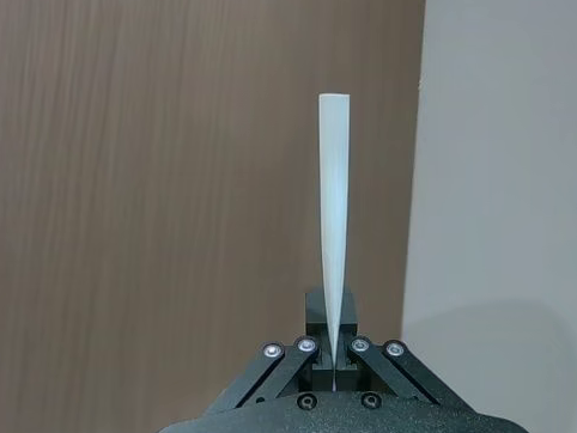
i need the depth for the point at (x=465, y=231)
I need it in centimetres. 57.2 centimetres
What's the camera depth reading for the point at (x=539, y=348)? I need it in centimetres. 47.7 centimetres
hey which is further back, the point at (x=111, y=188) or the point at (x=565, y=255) the point at (x=565, y=255)
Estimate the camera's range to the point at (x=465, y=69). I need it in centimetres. 56.6 centimetres
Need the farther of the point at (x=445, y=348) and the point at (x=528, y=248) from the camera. the point at (x=445, y=348)
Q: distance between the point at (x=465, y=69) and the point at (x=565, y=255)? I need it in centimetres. 25.3 centimetres
